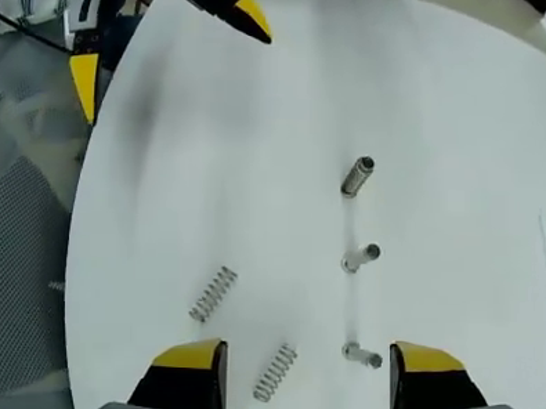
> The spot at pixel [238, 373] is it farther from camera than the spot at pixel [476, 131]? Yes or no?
no
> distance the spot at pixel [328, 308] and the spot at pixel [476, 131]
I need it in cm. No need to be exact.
30 cm
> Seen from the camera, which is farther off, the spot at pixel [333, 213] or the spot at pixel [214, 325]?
the spot at pixel [333, 213]
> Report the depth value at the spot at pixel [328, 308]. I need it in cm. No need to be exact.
24 cm
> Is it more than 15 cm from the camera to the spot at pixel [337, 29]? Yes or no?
yes
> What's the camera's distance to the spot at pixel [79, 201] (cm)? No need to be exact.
26 cm
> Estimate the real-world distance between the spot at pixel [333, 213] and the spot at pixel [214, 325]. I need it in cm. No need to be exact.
15 cm
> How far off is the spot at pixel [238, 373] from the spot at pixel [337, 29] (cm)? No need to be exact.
44 cm
